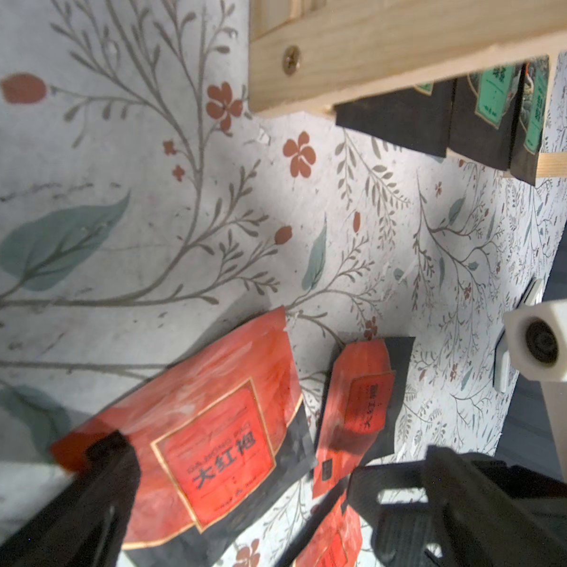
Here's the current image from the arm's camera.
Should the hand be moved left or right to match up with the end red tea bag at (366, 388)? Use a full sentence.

The end red tea bag at (366, 388) lies to the gripper's right.

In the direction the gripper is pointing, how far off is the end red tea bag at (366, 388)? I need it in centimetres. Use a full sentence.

Ignoring sideways offset, the end red tea bag at (366, 388) is ahead of the fingertips along the gripper's axis by 7.5 centimeters.

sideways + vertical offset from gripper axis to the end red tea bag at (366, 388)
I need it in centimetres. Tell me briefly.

You'd move 5.2 centimeters right and 4.5 centimeters down.

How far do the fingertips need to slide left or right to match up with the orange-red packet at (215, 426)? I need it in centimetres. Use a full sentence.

To line the gripper up with the orange-red packet at (215, 426), it needs to move 2.2 centimeters left.

